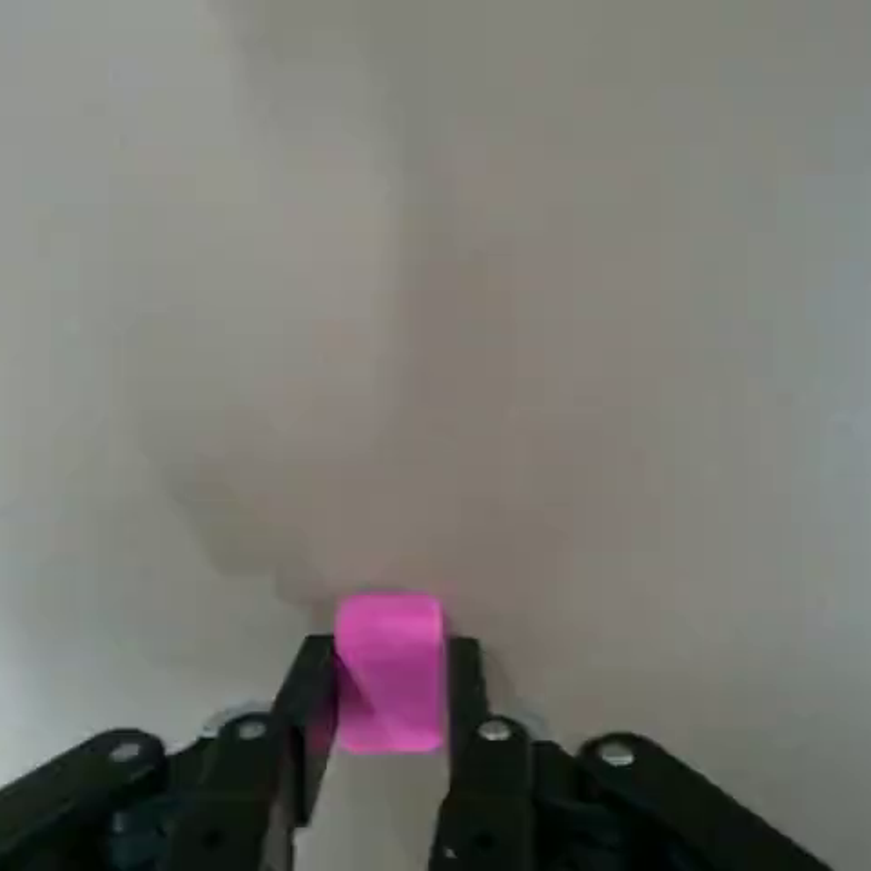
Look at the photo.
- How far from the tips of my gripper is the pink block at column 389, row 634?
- 1.3 centimetres
